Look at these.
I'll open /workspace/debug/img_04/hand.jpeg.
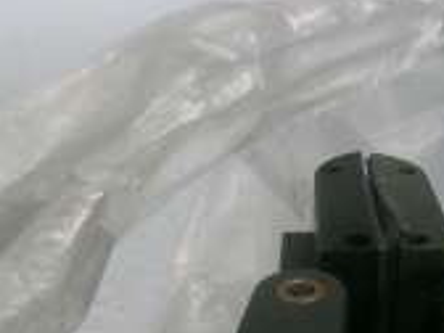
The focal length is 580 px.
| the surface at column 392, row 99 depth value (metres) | 0.21 |
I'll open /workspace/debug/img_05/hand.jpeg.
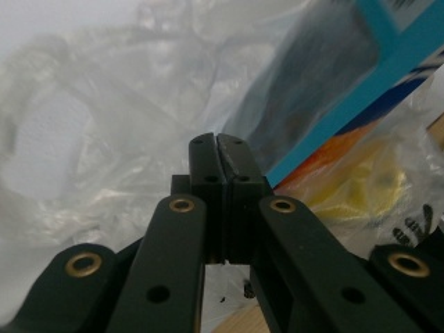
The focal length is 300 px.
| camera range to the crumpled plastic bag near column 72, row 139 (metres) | 0.19 |
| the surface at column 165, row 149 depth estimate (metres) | 0.21 |
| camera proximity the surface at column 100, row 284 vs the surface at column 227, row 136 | surface at column 100, row 284 |
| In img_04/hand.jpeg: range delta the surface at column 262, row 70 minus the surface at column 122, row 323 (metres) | 0.05 |
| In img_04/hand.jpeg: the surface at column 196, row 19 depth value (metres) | 0.21 |
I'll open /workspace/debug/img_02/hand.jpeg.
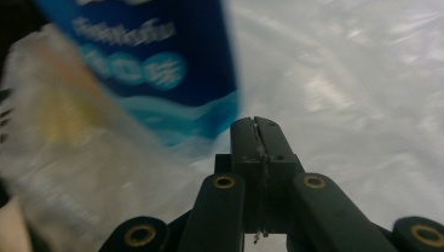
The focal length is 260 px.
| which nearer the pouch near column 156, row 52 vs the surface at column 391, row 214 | pouch near column 156, row 52 |
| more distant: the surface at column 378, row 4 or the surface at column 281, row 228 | surface at column 378, row 4 |
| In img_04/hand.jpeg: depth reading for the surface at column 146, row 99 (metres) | 0.19 |
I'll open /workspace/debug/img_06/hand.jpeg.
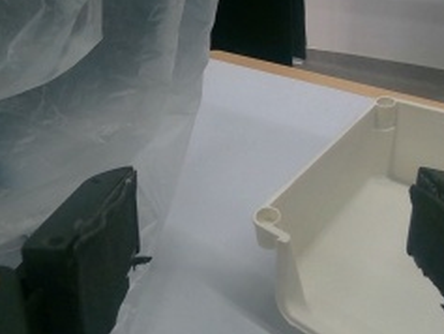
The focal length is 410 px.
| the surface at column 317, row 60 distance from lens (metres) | 2.04 |
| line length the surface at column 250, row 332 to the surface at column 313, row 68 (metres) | 1.87 |
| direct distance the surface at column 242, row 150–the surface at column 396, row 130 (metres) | 0.17 |
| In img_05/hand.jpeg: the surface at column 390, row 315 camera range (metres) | 0.05 |
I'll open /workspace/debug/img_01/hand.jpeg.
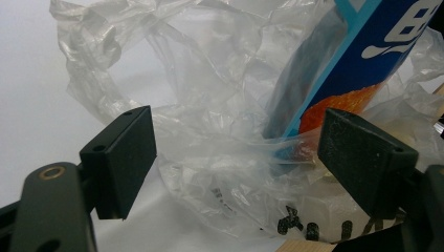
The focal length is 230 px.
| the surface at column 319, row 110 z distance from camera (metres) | 0.13 |
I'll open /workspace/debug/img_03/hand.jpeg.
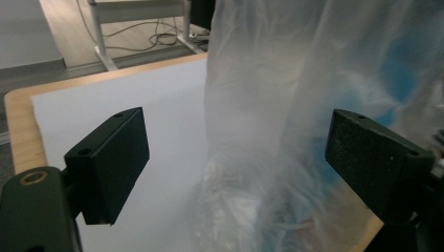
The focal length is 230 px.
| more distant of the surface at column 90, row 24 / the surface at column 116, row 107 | surface at column 90, row 24 |
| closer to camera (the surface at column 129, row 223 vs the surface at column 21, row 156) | surface at column 129, row 223 |
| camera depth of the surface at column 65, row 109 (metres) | 0.42 |
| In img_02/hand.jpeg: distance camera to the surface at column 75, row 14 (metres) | 0.09 |
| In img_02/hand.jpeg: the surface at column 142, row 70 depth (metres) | 0.10 |
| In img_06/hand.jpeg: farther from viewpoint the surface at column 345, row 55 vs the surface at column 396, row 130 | surface at column 345, row 55 |
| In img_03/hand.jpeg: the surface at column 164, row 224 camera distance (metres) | 0.29 |
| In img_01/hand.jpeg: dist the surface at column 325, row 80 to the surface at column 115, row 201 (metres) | 0.12 |
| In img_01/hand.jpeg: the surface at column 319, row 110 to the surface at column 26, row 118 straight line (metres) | 0.23 |
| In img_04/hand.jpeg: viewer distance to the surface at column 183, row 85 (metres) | 0.20 |
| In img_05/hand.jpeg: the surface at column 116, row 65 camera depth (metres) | 0.23 |
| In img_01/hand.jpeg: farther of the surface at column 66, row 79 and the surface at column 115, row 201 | surface at column 66, row 79 |
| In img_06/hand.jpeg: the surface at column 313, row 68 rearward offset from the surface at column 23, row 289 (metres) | 1.94 |
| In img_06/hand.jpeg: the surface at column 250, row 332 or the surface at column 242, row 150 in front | surface at column 250, row 332 |
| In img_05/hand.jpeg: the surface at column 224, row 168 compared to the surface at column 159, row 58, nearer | surface at column 224, row 168 |
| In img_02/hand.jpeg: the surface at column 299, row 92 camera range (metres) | 0.21 |
